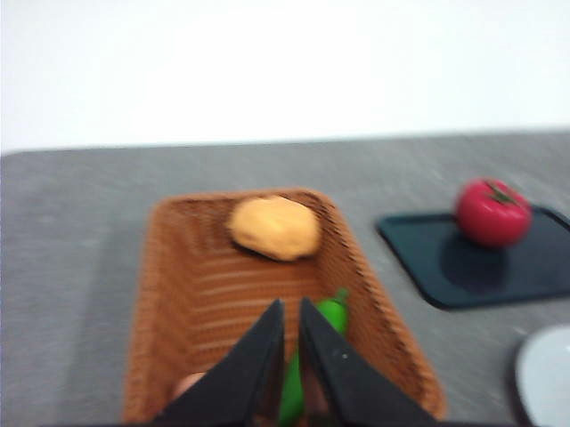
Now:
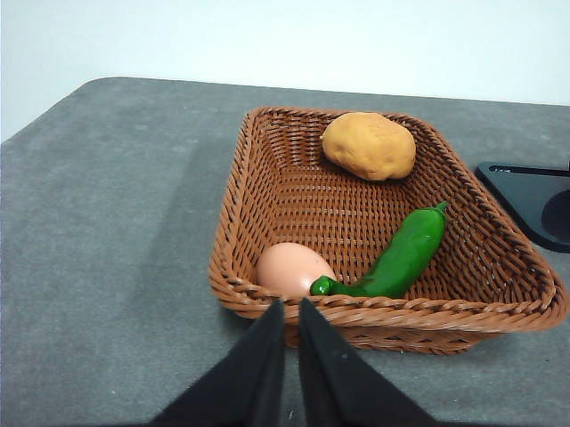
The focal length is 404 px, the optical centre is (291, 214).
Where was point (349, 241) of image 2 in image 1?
hidden
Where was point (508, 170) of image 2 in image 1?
[404, 222]
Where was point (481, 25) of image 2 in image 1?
[372, 73]
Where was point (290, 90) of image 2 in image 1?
[202, 147]
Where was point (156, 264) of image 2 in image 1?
[73, 400]
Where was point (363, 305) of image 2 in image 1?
out of view
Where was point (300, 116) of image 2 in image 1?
[209, 203]
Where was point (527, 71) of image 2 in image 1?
[418, 109]
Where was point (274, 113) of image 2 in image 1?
[183, 203]
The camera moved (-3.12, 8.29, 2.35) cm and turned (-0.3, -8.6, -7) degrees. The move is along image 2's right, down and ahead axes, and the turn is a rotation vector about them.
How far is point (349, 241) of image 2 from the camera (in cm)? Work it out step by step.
In image 1: hidden, so can't triangulate
Depth by eye: about 33.1 cm
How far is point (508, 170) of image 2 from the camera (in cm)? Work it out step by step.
In image 1: (404, 222)
Lens distortion: small
Corrected for the turn = (404, 222) rotated by (0.3, 8.6, 7) degrees = (471, 239)
Shift in y = 239 - 170 = 69 px
Pixels from centre = 239 - 214 = 25 px
Depth = (focal length * move down - pixels from centre * move ahead) / shift = (404 * 8.29 - 25 * 2.35) / 69 = (3349.16 - 58.75) / 69 = 3290.41 / 69 = 47.7 cm
